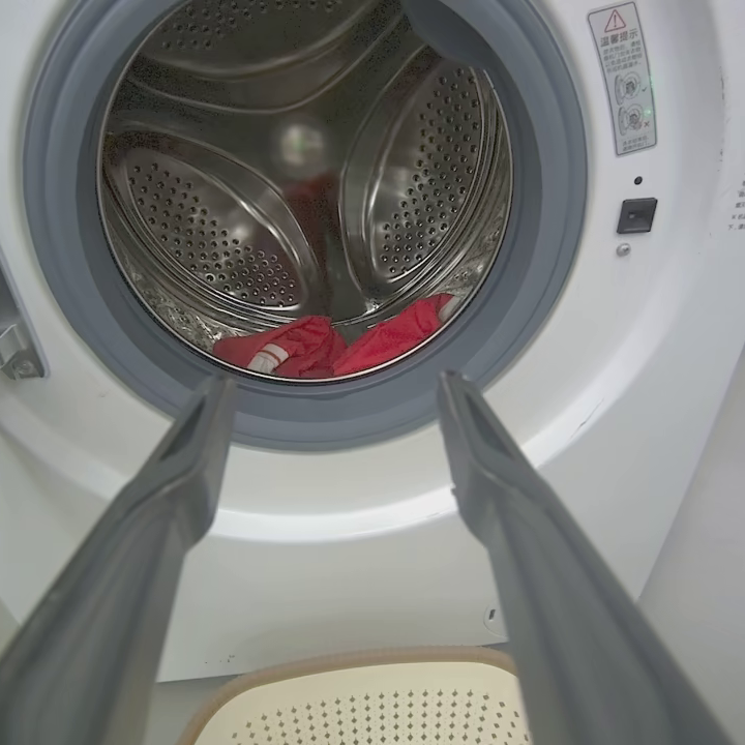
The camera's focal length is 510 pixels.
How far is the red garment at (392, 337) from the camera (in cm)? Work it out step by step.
Real size ≈ 12.9 cm
Edge pixels: (333, 374), (444, 306)
Apparent size = √((444 - 333)² + (374 - 306)²) = 130 px
Depth = focal length · real size / apparent size = 510 · 12.9 / 130 = 50.6 cm
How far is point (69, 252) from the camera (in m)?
0.315
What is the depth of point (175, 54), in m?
0.579
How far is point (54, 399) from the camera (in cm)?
36.8
